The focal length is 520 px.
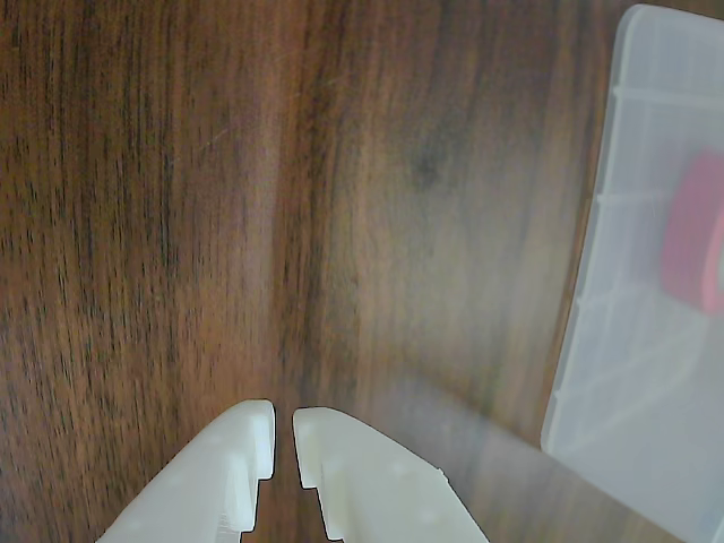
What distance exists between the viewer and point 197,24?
0.380ft

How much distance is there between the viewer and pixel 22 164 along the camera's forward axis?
102 mm

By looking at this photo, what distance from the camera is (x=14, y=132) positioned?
3.88 inches

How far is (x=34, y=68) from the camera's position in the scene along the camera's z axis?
3.80 inches

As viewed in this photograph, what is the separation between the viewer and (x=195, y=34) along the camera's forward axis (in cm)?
11.6

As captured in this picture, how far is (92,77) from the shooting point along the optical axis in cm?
10.5

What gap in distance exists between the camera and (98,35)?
10.2cm

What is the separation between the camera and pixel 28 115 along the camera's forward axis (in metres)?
0.10
